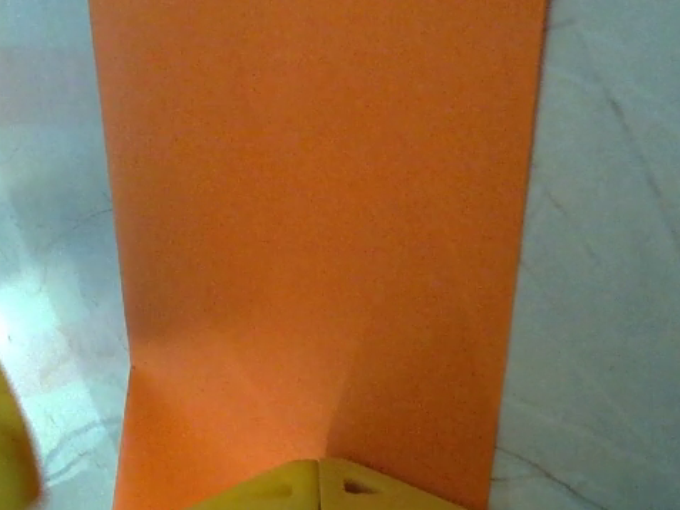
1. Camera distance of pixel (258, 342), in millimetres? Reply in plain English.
Pixel (258, 342) appears at a camera distance of 99 millimetres.
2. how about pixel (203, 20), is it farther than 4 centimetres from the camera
yes
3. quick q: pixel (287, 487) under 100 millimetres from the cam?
yes
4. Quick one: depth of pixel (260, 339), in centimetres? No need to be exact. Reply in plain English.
The camera sees pixel (260, 339) at a depth of 10 centimetres.
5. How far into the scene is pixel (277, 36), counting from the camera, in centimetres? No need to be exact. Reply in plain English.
Pixel (277, 36) sits 8 centimetres from the camera.
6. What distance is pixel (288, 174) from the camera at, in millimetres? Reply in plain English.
The z-distance from the camera to pixel (288, 174) is 83 millimetres.
